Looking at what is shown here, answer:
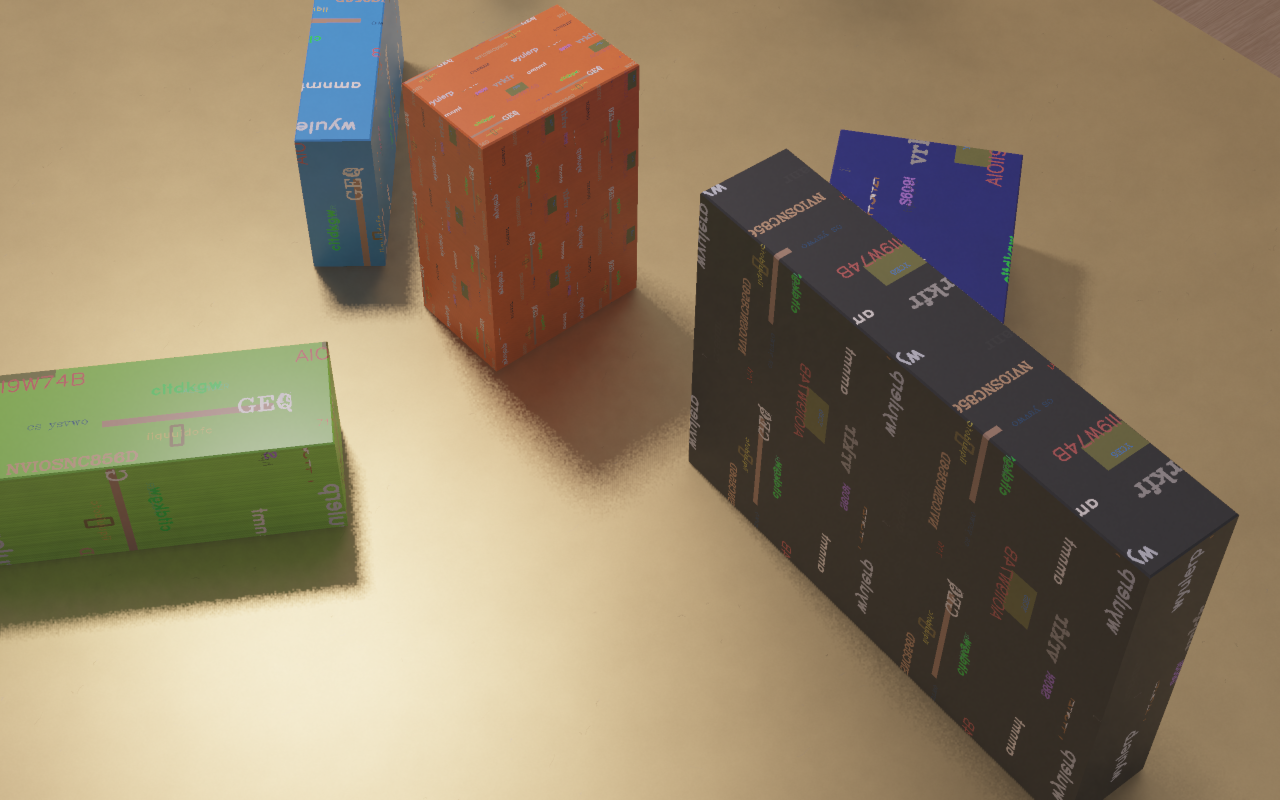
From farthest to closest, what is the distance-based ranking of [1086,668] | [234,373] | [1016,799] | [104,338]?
[104,338], [234,373], [1016,799], [1086,668]

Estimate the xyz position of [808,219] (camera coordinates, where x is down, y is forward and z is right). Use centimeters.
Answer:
(-7.9, 86.2, 7.4)

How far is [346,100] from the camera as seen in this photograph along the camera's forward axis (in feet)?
3.463

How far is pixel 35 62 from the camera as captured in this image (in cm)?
122.1

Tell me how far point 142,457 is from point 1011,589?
40.6cm

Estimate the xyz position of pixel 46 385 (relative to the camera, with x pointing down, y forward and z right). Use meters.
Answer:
(-0.007, 0.956, -0.287)

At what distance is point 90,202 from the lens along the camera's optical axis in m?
1.136

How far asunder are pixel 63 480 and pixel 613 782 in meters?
0.293

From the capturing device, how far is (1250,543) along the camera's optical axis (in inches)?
38.57

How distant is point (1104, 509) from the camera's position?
755mm

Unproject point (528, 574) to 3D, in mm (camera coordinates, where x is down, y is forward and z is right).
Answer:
(85, 962, -54)

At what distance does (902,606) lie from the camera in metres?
0.898

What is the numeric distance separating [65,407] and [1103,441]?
488 mm

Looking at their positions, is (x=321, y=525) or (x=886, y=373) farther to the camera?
(x=321, y=525)

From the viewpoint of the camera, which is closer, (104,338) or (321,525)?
(321,525)

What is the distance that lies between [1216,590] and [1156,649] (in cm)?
18.2

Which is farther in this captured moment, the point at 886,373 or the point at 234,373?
the point at 234,373

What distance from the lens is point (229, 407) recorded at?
94.7 centimetres

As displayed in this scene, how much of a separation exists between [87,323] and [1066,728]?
1.858 feet

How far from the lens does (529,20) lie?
1000mm

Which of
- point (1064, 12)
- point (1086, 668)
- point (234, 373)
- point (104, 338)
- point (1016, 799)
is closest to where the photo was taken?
point (1086, 668)

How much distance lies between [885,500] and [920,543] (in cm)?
2.4

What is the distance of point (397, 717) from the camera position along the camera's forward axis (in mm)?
907
